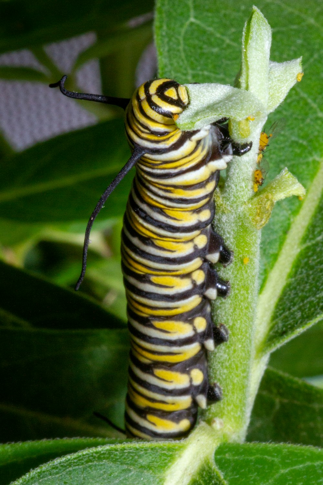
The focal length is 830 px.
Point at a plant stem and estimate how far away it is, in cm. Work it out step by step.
Position in the image: (237, 302)
Edge pixels: (230, 440), (259, 125)
Apparent size = √((259 - 230)² + (440 - 125)²) = 316 px
Actual size ≈ 3.6 cm
Depth = focal length × actual size / apparent size = 830 × 3.6 / 316 = 9.5 cm
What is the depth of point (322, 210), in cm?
11.1
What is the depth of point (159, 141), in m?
0.094
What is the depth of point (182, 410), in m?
0.119
